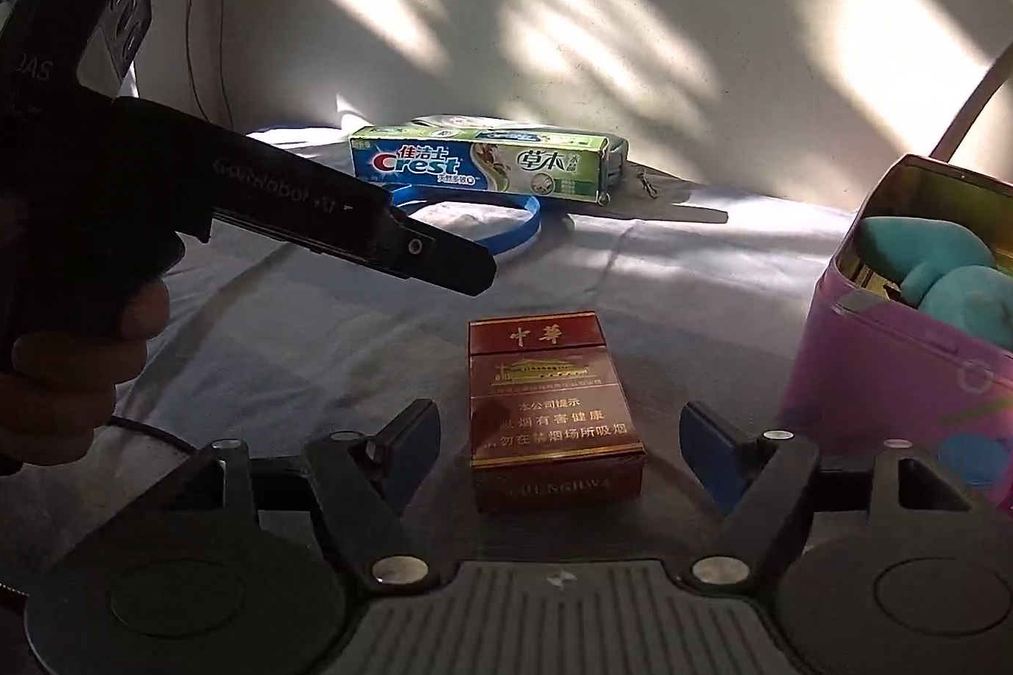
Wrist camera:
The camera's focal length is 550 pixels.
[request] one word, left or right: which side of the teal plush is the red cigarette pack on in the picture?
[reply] Left.
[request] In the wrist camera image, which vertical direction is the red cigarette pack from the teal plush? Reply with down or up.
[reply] Down.
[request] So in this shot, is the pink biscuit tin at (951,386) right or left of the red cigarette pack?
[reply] Right.
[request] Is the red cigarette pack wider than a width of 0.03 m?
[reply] Yep.
